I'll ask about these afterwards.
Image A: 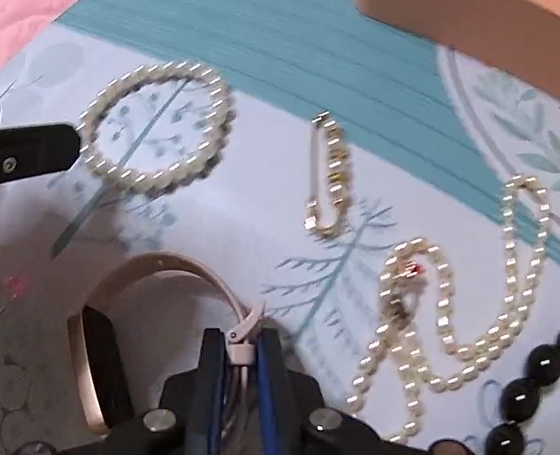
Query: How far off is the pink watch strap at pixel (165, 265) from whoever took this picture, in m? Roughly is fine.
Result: 0.14
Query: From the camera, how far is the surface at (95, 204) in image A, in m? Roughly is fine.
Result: 0.16
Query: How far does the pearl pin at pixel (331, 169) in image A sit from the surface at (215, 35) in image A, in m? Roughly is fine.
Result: 0.10
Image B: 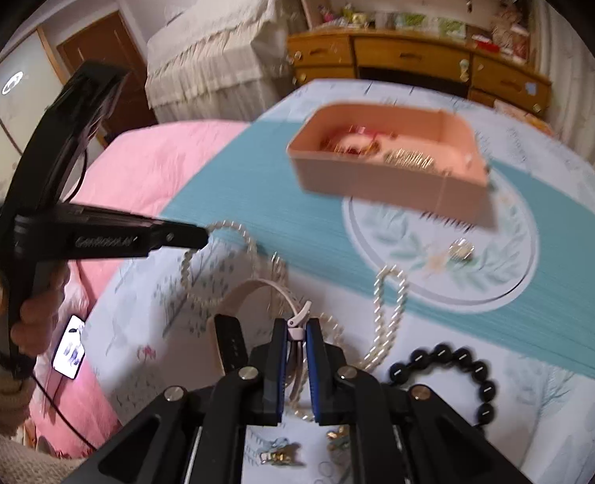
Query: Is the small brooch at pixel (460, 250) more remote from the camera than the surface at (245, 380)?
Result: Yes.
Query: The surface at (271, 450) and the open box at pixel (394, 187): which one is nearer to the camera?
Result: surface at (271, 450)
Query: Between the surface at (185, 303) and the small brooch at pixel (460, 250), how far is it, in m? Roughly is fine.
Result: 0.24
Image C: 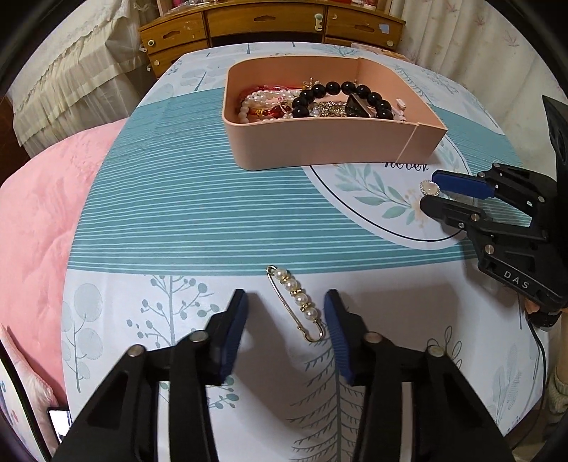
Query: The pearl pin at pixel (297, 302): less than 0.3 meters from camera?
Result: Yes.
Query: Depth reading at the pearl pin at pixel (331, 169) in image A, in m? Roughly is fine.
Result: 0.16
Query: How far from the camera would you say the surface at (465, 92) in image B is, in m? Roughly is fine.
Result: 0.66
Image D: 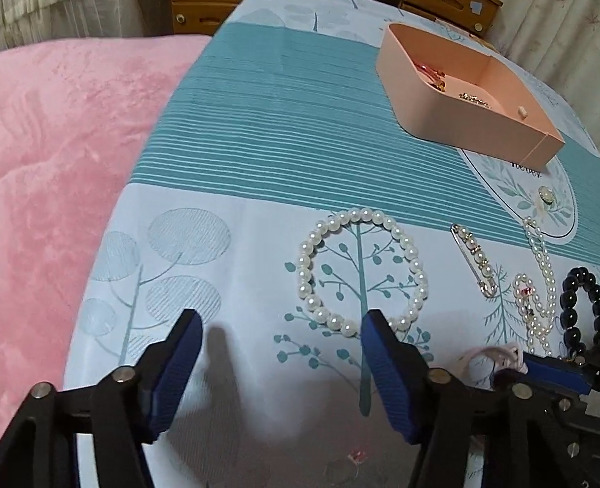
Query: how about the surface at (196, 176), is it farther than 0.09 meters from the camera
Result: Yes.
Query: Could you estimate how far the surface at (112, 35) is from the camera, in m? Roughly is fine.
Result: 0.82
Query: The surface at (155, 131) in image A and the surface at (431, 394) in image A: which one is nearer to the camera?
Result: surface at (431, 394) in image A
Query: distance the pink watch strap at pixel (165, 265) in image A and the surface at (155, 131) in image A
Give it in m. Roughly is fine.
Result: 0.07
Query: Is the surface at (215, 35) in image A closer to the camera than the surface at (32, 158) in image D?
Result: Yes.
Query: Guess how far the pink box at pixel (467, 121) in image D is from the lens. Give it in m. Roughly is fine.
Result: 0.19
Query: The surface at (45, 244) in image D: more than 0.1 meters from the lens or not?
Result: Yes.
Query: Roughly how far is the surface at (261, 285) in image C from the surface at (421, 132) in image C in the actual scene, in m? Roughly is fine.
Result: 0.17
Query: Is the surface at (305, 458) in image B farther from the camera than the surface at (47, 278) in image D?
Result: No.
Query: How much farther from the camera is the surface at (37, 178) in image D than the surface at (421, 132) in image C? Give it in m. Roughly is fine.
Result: 0.15
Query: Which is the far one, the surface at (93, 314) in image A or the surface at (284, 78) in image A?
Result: surface at (284, 78) in image A
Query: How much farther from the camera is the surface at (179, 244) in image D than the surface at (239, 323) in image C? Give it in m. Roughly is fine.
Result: 0.05
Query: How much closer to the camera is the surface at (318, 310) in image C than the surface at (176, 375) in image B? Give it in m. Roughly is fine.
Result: 0.03
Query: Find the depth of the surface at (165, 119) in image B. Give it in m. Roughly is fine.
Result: 1.78
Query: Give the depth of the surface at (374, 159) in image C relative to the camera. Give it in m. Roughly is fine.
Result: 0.16
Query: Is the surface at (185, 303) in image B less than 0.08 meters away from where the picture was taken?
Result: No.
